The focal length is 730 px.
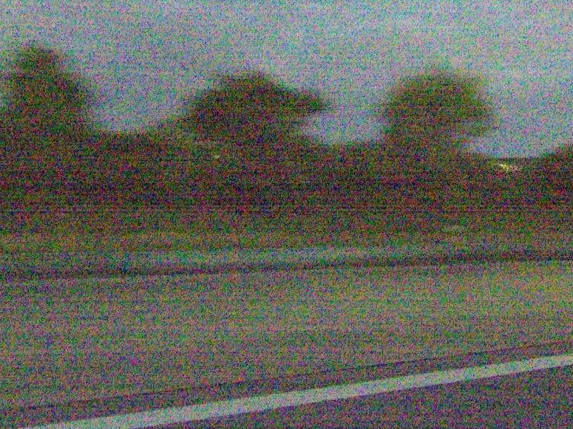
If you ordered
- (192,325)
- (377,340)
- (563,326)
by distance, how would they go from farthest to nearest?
(563,326) > (377,340) > (192,325)

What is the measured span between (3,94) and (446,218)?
2176cm

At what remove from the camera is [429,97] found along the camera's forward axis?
3710 centimetres

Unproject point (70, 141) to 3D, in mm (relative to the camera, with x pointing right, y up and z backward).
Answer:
(-8573, 2791, -28963)

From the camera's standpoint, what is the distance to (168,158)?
29.6m

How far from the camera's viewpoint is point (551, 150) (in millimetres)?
44358

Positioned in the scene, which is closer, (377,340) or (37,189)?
(377,340)

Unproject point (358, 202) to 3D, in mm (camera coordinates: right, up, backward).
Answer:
(3555, 575, -35451)

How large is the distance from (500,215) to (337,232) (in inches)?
457

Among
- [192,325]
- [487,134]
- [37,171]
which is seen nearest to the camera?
[192,325]

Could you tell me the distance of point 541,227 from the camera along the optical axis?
39.8 meters

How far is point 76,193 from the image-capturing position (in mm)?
31019

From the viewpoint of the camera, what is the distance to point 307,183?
3468 centimetres

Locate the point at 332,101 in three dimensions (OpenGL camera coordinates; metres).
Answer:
(2.16, 5.09, -33.83)

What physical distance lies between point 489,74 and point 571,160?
377 inches

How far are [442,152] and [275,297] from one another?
32.6 metres

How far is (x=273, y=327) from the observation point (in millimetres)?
6001

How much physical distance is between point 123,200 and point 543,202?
24.2m

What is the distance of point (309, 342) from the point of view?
6123 mm

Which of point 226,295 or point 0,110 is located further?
point 0,110

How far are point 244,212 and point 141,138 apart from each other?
18.2ft

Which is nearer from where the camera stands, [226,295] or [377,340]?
[226,295]

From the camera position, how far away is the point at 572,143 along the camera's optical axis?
44382 millimetres
